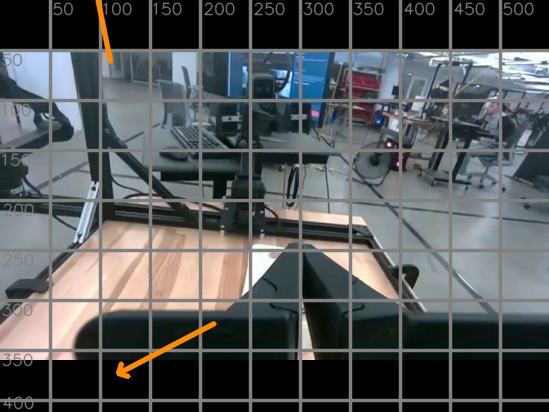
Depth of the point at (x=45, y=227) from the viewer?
Close to 0.71 m.
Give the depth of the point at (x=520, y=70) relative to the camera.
Maybe 4.28 m.
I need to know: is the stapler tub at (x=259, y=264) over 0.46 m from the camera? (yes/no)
Yes
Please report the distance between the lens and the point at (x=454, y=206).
It's about 3.81 m away.
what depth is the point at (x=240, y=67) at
The point at (x=240, y=67) sits about 1.24 m away.
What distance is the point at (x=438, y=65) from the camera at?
It's roughly 4.54 m from the lens.
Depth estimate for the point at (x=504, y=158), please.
4.56 m or so.
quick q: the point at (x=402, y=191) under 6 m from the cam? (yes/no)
Yes
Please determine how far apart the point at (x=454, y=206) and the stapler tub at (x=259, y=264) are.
Roughly 4.07 m.
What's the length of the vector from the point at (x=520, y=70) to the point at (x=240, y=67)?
About 5.17 m apart.
